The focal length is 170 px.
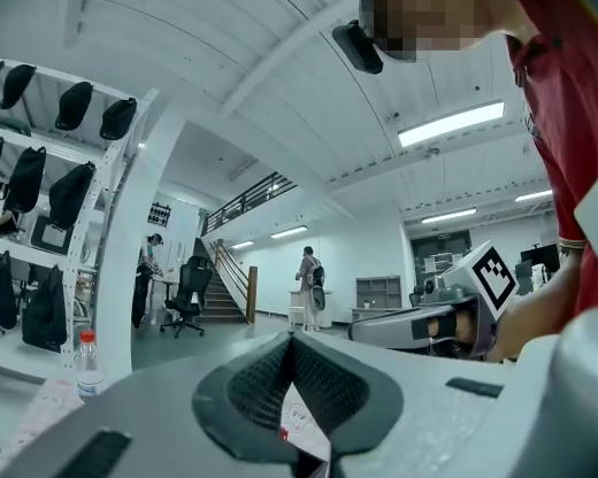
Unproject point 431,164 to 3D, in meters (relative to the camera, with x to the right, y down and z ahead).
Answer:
(2.184, -1.233, 2.398)

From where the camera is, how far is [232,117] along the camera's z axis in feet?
5.55

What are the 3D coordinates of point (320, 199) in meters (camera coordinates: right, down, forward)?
(0.396, -0.737, 3.187)

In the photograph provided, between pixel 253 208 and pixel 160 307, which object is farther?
pixel 253 208

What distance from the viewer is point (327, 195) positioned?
308.4 centimetres

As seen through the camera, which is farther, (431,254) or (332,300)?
(431,254)

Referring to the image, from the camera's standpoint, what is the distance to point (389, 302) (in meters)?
3.04

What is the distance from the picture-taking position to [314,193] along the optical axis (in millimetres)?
2965

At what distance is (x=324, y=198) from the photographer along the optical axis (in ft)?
10.29

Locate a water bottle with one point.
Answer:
[89,359]

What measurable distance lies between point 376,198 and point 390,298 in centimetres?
204.0

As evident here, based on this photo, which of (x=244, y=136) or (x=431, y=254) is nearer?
(x=244, y=136)

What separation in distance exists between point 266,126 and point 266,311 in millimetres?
4287

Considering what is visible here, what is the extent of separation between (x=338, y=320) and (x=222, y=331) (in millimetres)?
2337

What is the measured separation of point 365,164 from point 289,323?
135.53 inches

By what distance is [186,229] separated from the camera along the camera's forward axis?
2996 mm

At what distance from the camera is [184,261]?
2790 millimetres

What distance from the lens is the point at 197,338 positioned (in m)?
1.91
